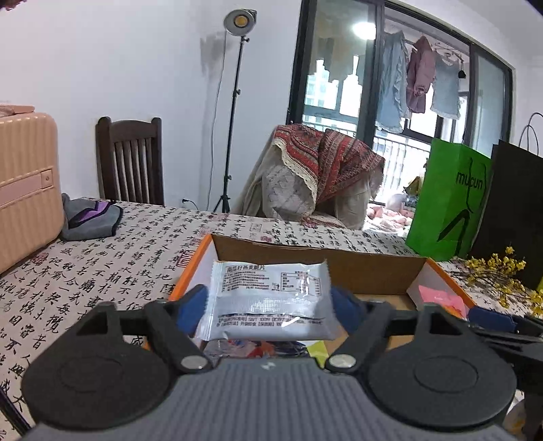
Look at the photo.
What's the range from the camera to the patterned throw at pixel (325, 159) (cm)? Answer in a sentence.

The patterned throw at pixel (325, 159) is at a depth of 100.7 centimetres.

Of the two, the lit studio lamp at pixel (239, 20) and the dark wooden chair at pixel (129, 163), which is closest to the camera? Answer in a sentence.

Between the dark wooden chair at pixel (129, 163) and the lit studio lamp at pixel (239, 20), the nearer to the camera turns out to be the dark wooden chair.

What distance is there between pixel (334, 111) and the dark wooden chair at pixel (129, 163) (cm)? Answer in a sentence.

The distance from pixel (334, 111) to the dark wooden chair at pixel (129, 163) is 234.5 centimetres.

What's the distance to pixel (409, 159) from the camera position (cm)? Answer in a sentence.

The depth of pixel (409, 159) is 332.5 centimetres.

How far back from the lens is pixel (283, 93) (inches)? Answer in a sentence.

Seen from the camera, pixel (283, 93) lies at a depth of 64.4 inches.

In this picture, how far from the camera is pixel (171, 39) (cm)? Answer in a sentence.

The z-distance from the camera to pixel (171, 39) is 88.9 centimetres.

